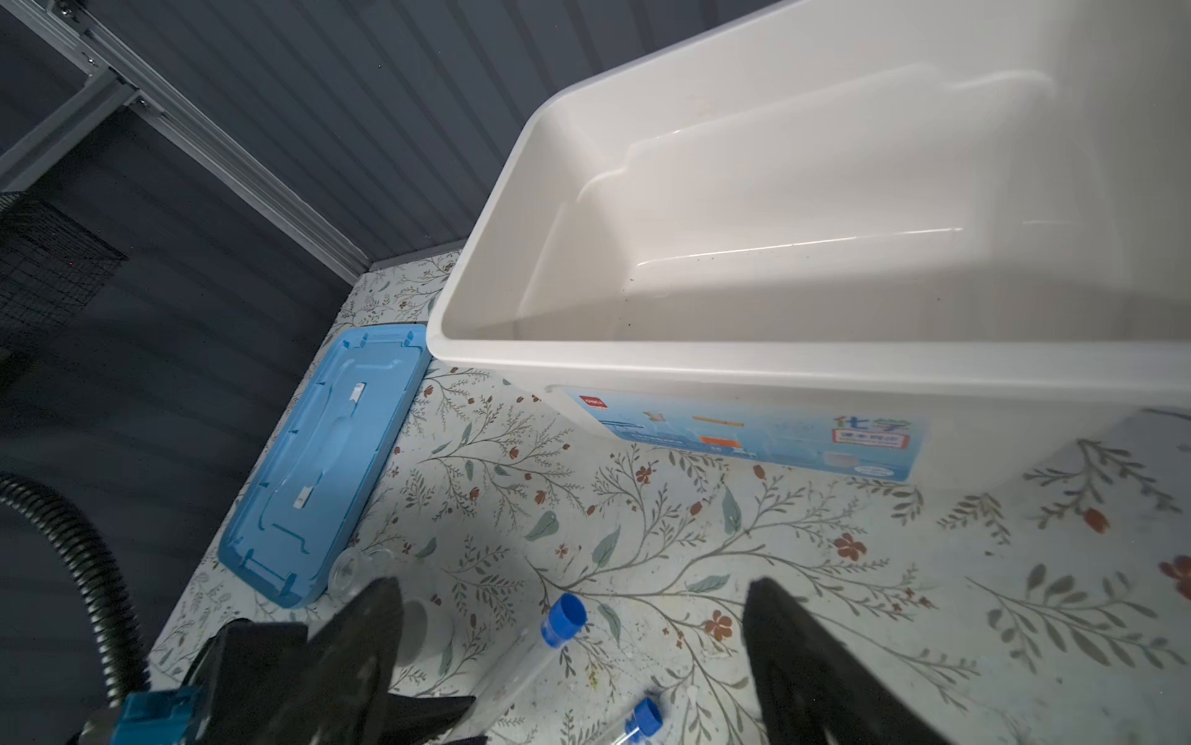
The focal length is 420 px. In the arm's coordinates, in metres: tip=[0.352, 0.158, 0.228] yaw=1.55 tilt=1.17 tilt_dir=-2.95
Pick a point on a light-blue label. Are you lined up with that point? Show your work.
Light-blue label: pixel (853, 443)
Going straight down, the gripper lands at: (735, 663)
Offset right in the image ~ 0.089 m
Offset up in the image ~ 0.076 m
Image right, in the arm's axes = (cos(yaw), sin(yaw)) = (cos(1.55), sin(1.55)) = (0.021, 1.000)
Image up, in the arm's axes = (-sin(yaw), cos(yaw)) = (-1.000, 0.021)
Move = offset right * image right + offset up * image up = 0.089 * (0.021, 1.000) + 0.076 * (-1.000, 0.021) = (-0.074, 0.091) m
Target = tip + move = (0.352, 0.158) + (-0.074, 0.091) = (0.278, 0.249) m
Length of the move = sqrt((-0.074)**2 + 0.091**2) = 0.117 m
Lined up (within 0.02 m)? 0.117 >= 0.02, so no
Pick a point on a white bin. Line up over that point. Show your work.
White bin: pixel (833, 239)
Going straight down, the gripper lands at: (735, 663)
Offset right in the image ~ 0.145 m
Offset up in the image ~ 0.259 m
Image right, in the arm's axes = (cos(yaw), sin(yaw)) = (cos(1.55), sin(1.55)) = (0.021, 1.000)
Image up, in the arm's axes = (-sin(yaw), cos(yaw)) = (-1.000, 0.021)
Move = offset right * image right + offset up * image up = 0.145 * (0.021, 1.000) + 0.259 * (-1.000, 0.021) = (-0.256, 0.150) m
Target = tip + move = (0.352, 0.158) + (-0.256, 0.150) = (0.096, 0.308) m
Length of the move = sqrt((-0.256)**2 + 0.150**2) = 0.297 m
Already lined up (within 0.02 m)? 0.297 >= 0.02, so no
